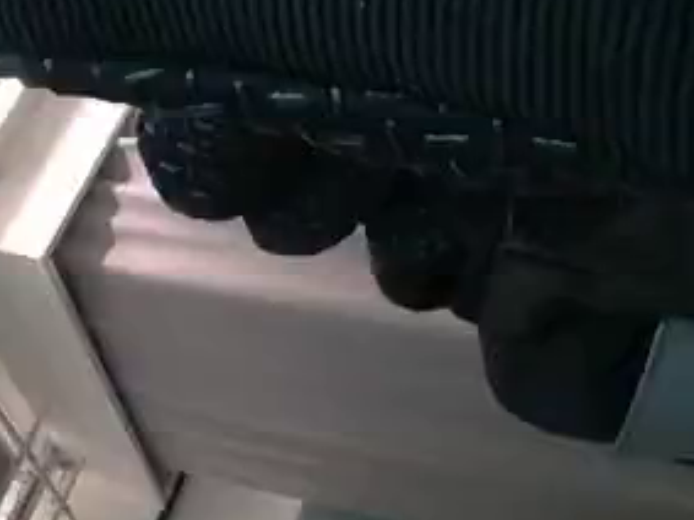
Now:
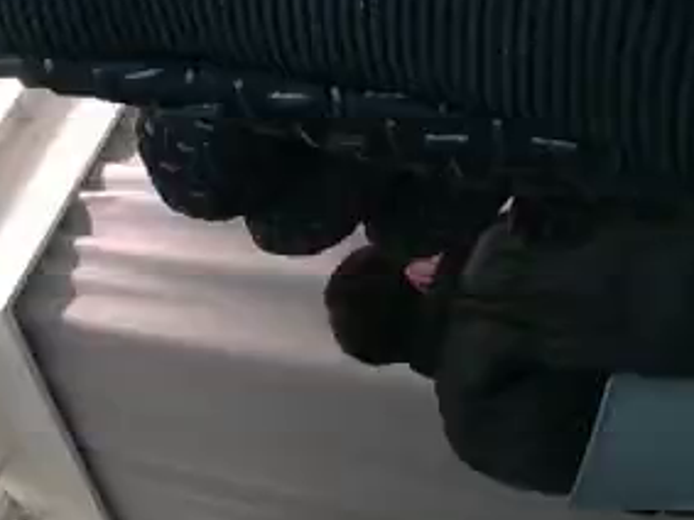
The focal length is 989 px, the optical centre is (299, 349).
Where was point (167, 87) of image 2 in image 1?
on the gripper
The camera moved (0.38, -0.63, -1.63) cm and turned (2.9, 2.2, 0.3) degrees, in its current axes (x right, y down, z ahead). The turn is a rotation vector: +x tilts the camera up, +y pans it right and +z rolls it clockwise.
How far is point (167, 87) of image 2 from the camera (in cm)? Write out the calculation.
Match in image 1: it moves with the camera, so can't triangulate
Depth by eye ≈ 7.1 cm
